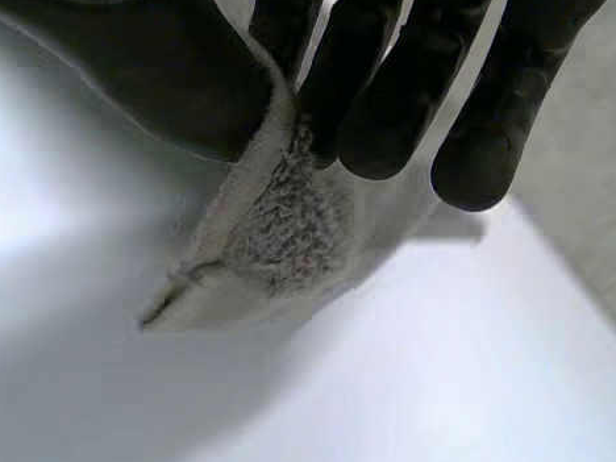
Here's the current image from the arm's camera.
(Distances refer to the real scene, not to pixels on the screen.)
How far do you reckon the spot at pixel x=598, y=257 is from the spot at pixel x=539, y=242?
It's about 2.4 inches.
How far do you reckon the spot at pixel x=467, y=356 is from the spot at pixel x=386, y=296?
It's about 3.0 inches.
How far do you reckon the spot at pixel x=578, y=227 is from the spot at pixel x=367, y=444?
It's about 14.9 inches.
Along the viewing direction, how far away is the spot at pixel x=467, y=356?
Close to 14.6 inches.
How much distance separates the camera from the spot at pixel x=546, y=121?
Around 21.0 inches.
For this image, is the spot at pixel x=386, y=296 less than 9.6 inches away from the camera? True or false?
false
